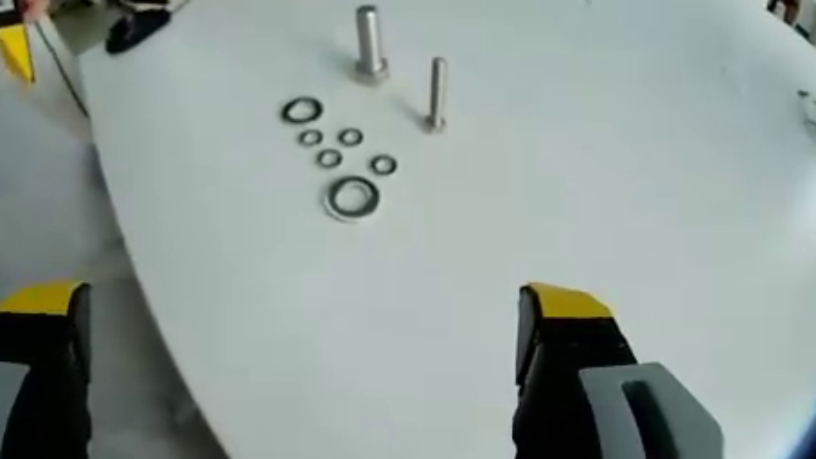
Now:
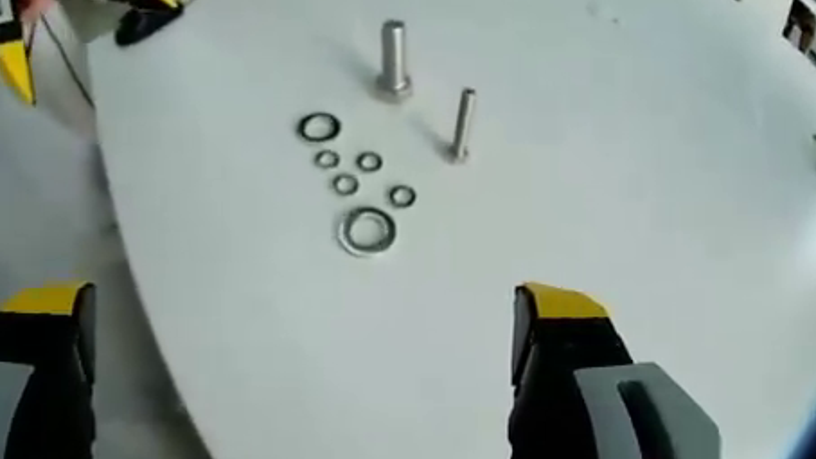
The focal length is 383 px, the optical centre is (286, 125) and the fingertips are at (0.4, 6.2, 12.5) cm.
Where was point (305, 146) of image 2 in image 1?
[290, 128]
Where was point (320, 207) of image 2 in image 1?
[306, 181]
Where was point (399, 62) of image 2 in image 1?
[375, 45]
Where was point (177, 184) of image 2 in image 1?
[170, 173]
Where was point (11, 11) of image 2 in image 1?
[12, 3]
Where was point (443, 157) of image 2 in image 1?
[421, 128]
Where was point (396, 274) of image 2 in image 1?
[382, 241]
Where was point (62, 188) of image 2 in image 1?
[59, 186]
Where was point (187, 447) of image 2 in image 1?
[202, 455]
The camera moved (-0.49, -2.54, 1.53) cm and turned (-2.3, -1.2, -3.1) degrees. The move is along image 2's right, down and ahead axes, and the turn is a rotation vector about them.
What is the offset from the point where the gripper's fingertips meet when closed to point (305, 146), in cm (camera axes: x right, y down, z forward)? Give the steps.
In image 1: (290, 128)
Lens distortion: small
Without the rotation = (290, 128) rotated by (2.3, 1.2, 3.1) degrees = (298, 113)
Parallax in y = 113 - 146 = -33 px
Pixels from centre = 113 - 125 = -12 px
Depth = (focal length · move down - pixels from centre · move ahead) / parallax = (383 · (-2.54) - (-12) · 1.53) / (-33) = (-972.82 - (-18.36)) / (-33) = -954.46 / (-33) = 28.9 cm
Right of the camera = (x - centre x) · depth / focal length = (305 - 286) · 28.9 / 383 = 1.4 cm
Down from the camera = (y - centre y) · depth / focal length = (146 - 125) · 28.9 / 383 = 1.6 cm
From the fingertips = (right, down, depth) - fingertips = (1.4, 1.6, 28.9) - (0.4, 6.2, 12.5) = (1.0, -4.6, 16.4) cm
Is that point where the fingertips would close? no
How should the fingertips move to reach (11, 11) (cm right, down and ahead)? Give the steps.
In image 1: (12, 3)
Lens distortion: too large to triangulate
Estimated depth ≈ 20.2 cm
Right of the camera ≈ -18.6 cm
Down from the camera ≈ -7.7 cm
From the fingertips = (right, down, depth) - fingertips = (-18.6, -7.7, 20.2) - (0.4, 6.2, 12.5) = (-19.0, -13.9, 7.7) cm
Is that point where the fingertips would close? no
